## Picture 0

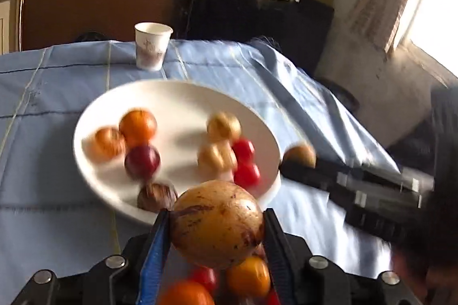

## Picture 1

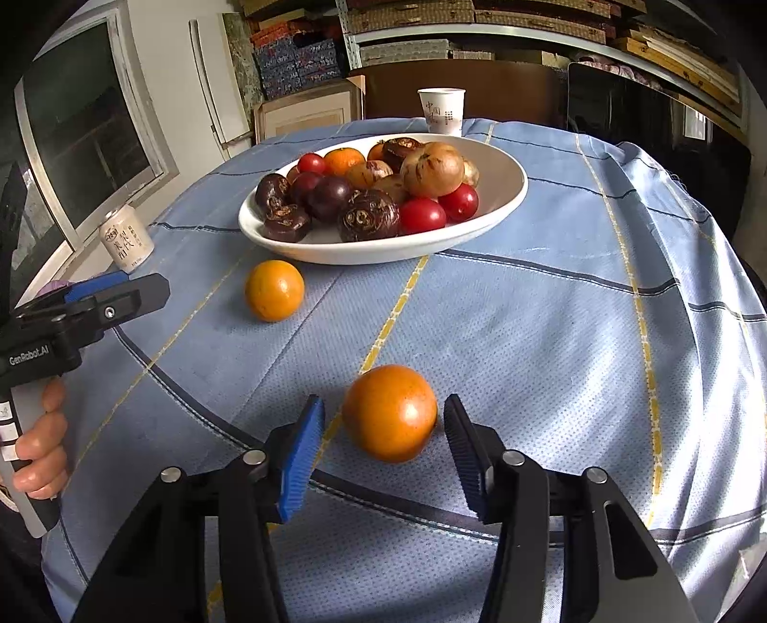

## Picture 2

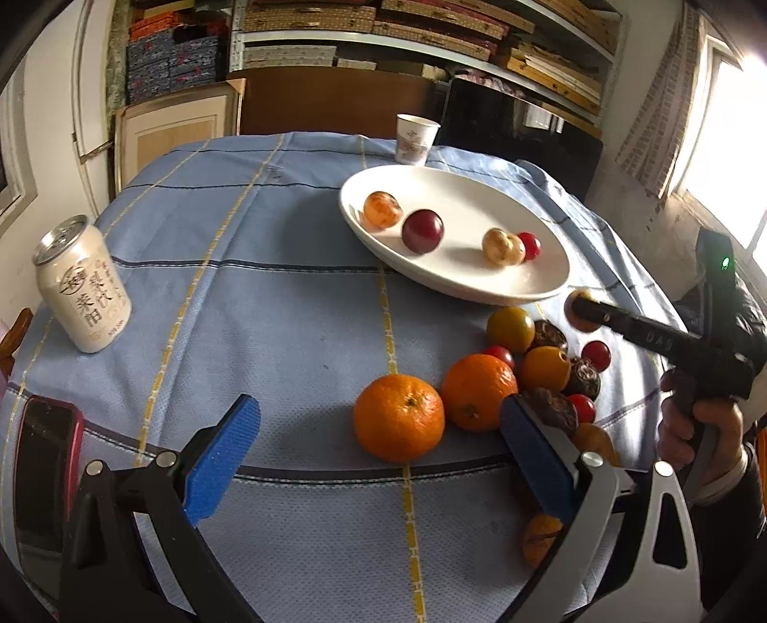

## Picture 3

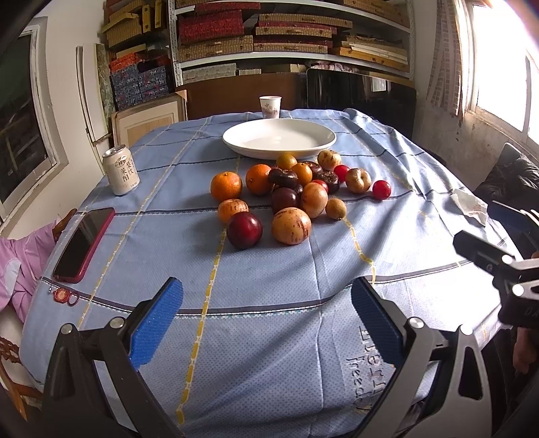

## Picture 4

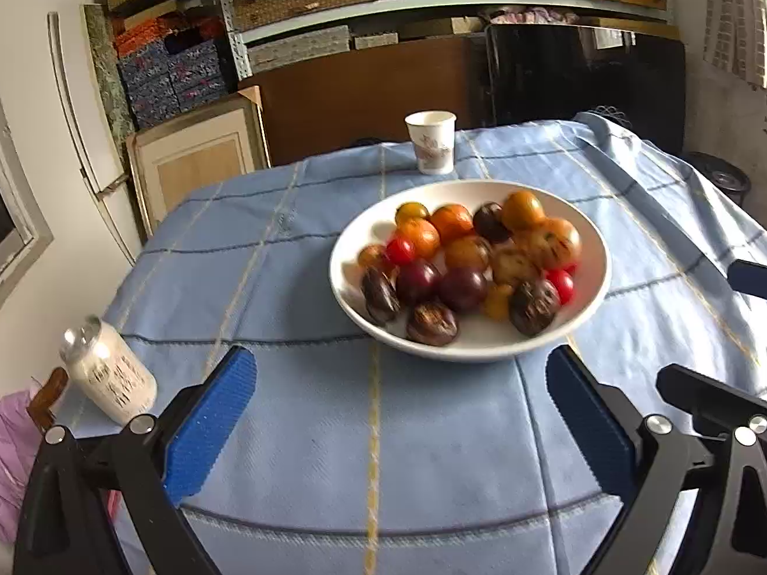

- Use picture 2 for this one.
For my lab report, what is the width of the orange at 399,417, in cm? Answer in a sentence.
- Measured across, the orange at 399,417 comes to 4.7 centimetres.
